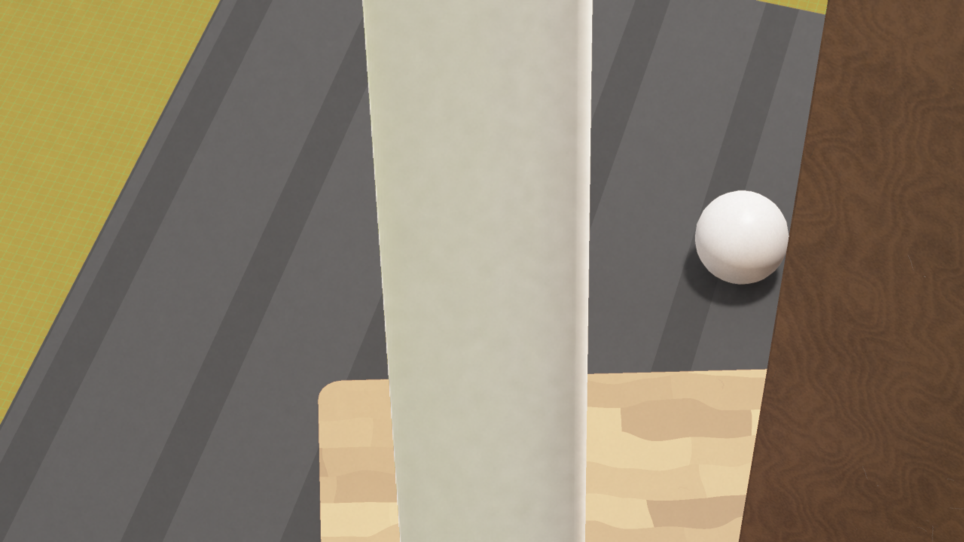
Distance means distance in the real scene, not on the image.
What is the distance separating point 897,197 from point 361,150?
474mm

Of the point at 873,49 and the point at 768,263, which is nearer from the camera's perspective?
the point at 873,49

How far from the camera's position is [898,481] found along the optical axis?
70.2cm

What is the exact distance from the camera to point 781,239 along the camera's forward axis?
1021 mm

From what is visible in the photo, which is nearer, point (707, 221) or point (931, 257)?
point (931, 257)

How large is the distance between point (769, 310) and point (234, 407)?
20.9 centimetres

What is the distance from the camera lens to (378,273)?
40.91 inches

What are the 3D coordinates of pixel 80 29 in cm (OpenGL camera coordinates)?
(-35.8, 21.5, -238.2)

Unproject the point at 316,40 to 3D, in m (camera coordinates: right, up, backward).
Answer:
(-0.070, 0.097, -1.126)

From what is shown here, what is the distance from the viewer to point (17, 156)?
2275 millimetres

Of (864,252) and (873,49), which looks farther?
(864,252)

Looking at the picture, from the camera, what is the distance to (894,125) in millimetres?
619

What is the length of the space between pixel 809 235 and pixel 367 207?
1.386ft

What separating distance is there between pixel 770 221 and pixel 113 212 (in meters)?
0.258

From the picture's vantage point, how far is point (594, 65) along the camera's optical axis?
112.0cm

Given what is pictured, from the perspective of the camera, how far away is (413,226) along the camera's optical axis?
54.2cm

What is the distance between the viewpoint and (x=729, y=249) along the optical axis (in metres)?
1.016
